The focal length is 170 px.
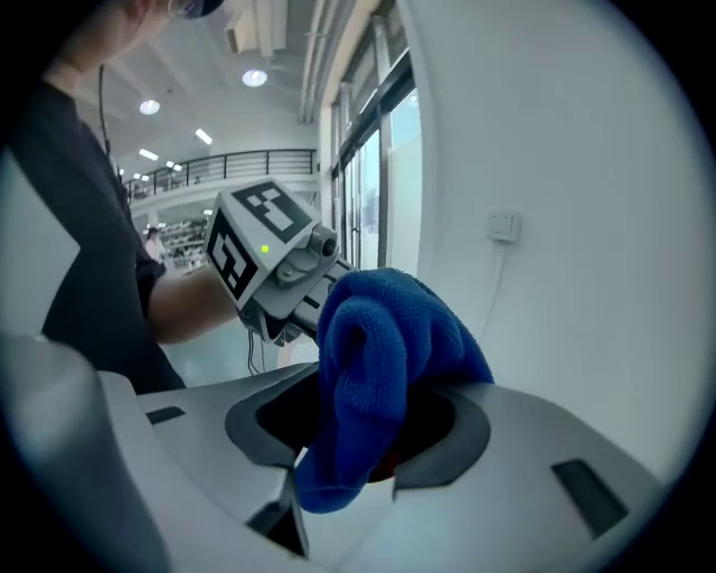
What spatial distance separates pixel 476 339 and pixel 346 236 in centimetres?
263.0

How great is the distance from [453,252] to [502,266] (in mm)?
197

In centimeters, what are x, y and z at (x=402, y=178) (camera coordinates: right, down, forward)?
(38.4, -90.7, 131.6)

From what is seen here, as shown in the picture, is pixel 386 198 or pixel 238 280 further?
pixel 386 198

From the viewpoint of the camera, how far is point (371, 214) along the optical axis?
190.0 centimetres

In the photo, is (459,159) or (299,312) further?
(459,159)

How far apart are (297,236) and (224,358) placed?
3814 mm

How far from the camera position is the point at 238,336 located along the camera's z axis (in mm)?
2580

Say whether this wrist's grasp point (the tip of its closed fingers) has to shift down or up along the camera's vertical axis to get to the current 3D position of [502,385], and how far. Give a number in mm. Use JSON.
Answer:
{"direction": "down", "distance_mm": 274}

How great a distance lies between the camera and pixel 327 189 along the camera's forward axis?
3434 millimetres

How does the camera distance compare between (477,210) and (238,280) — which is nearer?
(238,280)

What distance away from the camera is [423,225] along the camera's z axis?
70.0 cm

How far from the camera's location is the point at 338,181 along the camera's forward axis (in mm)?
3050

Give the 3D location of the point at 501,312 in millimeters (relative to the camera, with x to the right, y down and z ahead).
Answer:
(437, 93, 419)

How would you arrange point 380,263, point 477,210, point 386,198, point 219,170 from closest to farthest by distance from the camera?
point 477,210 < point 386,198 < point 380,263 < point 219,170

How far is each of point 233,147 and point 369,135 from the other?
409.8cm

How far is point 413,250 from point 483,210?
35.07 inches

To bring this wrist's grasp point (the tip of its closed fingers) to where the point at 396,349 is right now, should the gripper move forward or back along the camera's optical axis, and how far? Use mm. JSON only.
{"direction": "back", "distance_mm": 46}

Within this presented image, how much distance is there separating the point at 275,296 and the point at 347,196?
2929 mm

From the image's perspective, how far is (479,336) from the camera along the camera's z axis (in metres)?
0.497

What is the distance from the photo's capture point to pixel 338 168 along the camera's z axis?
2889 mm

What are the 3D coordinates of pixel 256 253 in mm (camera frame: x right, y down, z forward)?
(-58, -16, 87)

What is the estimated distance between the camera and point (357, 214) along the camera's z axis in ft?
7.641

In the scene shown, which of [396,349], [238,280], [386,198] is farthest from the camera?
[386,198]

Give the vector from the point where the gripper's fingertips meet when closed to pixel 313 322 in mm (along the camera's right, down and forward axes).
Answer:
(-26, -23, 15)

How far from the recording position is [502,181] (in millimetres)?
356

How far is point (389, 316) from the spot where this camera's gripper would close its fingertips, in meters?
0.061
